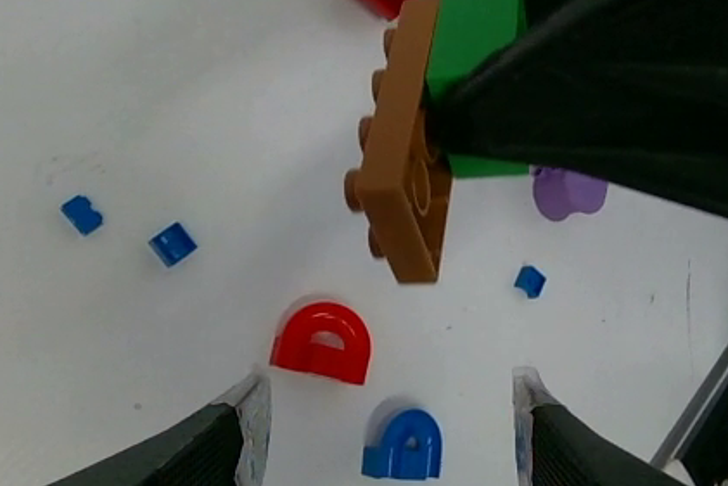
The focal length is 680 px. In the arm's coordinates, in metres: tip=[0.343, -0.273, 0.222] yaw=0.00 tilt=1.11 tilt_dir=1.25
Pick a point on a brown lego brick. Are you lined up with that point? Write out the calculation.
Brown lego brick: at (402, 185)
Where the gripper would land if lowered straight down: (175, 393)
Error right in the image ≈ -0.011 m (measured in the arm's xy plane; from this camera angle, the point appears right of the landing spot)
Error up in the image ≈ 0.039 m
Image right, in the arm's axes = (cos(yaw), sin(yaw)) = (cos(0.00), sin(0.00)) = (1.000, 0.000)
Image up, in the arm's axes = (-sin(yaw), cos(yaw)) = (0.000, 1.000)
Move = error right · image right + error up · image up = -0.011 · (1.000, 0.000) + 0.039 · (0.000, 1.000) = (-0.011, 0.039) m
New position = tip + move = (0.343, -0.273) + (-0.011, 0.039) = (0.332, -0.234) m
Length of the move = √((-0.011)² + 0.039²) = 0.041 m
Lined up (within 0.02 m)? 0.041 ≥ 0.02, so no
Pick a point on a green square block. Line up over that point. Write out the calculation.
Green square block: at (481, 19)
Where the gripper would land if lowered straight down: (175, 393)
Error right in the image ≈ 0.012 m
Error up in the image ≈ 0.083 m
Image right, in the arm's axes = (cos(yaw), sin(yaw)) = (cos(0.00), sin(0.00)) = (1.000, 0.000)
Image up, in the arm's axes = (-sin(yaw), cos(yaw)) = (0.000, 1.000)
Move = error right · image right + error up · image up = 0.012 · (1.000, 0.000) + 0.083 · (0.000, 1.000) = (0.012, 0.083) m
New position = tip + move = (0.343, -0.273) + (0.012, 0.083) = (0.355, -0.190) m
Length of the move = √(0.012² + 0.083²) = 0.084 m
Lined up before moving (within 0.02 m)? 0.084 ≥ 0.02, so no
